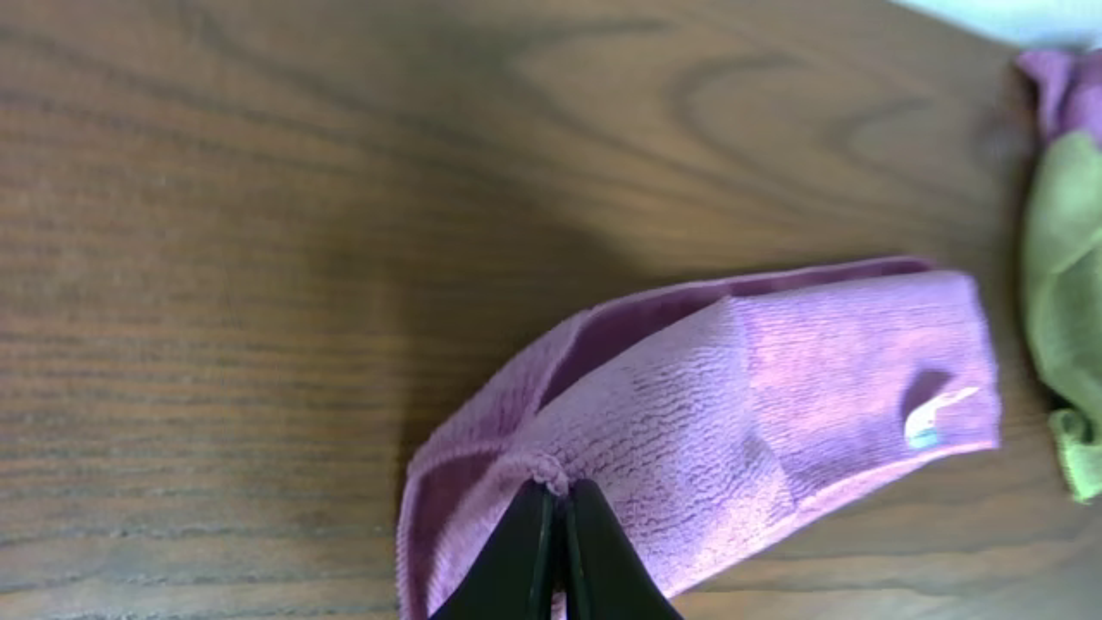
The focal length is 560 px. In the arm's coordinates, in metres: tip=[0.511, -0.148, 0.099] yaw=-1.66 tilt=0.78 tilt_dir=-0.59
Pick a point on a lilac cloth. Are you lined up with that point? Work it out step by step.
Lilac cloth: pixel (717, 395)
Going straight down, the gripper lands at: (431, 474)
Error right in the image ≈ 0.079 m
Error up in the image ≈ 0.025 m
Image right, in the arm's axes = (cos(yaw), sin(yaw)) = (cos(-1.66), sin(-1.66)) = (-0.089, -0.996)
Image up, in the arm's axes = (-sin(yaw), cos(yaw)) = (0.996, -0.089)
Move = error right · image right + error up · image up = 0.079 · (-0.089, -0.996) + 0.025 · (0.996, -0.089) = (0.018, -0.081) m
Target = tip + move = (0.511, -0.148) + (0.018, -0.081) = (0.529, -0.229) m
Distance to move = √(0.018² + (-0.081)²) = 0.083 m
Lined up (within 0.02 m)? 0.083 ≥ 0.02, so no
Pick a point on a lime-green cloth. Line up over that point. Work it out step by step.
Lime-green cloth: pixel (1061, 255)
Going straight down, the gripper lands at: (431, 474)
Error right in the image ≈ 0.395 m
Error up in the image ≈ 0.125 m
Image right, in the arm's axes = (cos(yaw), sin(yaw)) = (cos(-1.66), sin(-1.66)) = (-0.089, -0.996)
Image up, in the arm's axes = (-sin(yaw), cos(yaw)) = (0.996, -0.089)
Move = error right · image right + error up · image up = 0.395 · (-0.089, -0.996) + 0.125 · (0.996, -0.089) = (0.089, -0.405) m
Target = tip + move = (0.511, -0.148) + (0.089, -0.405) = (0.600, -0.553) m
Distance to move = √(0.089² + (-0.405)²) = 0.415 m
Lined up to begin with (within 0.02 m)? 0.415 ≥ 0.02, so no
